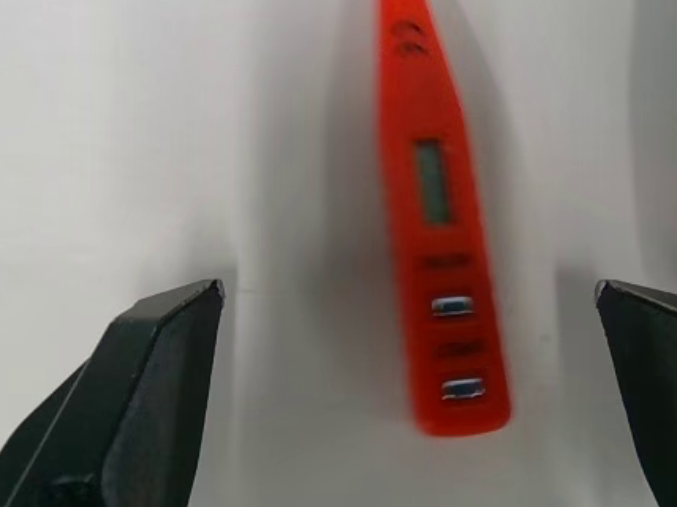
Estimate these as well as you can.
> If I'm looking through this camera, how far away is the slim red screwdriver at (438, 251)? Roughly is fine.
Around 0.10 m
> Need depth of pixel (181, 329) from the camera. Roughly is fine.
Around 0.08 m
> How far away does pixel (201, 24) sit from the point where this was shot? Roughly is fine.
Around 0.12 m
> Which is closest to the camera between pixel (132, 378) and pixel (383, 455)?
Pixel (132, 378)
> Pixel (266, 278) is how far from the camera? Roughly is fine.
Around 0.11 m
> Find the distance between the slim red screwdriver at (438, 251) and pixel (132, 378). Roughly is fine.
Around 0.05 m
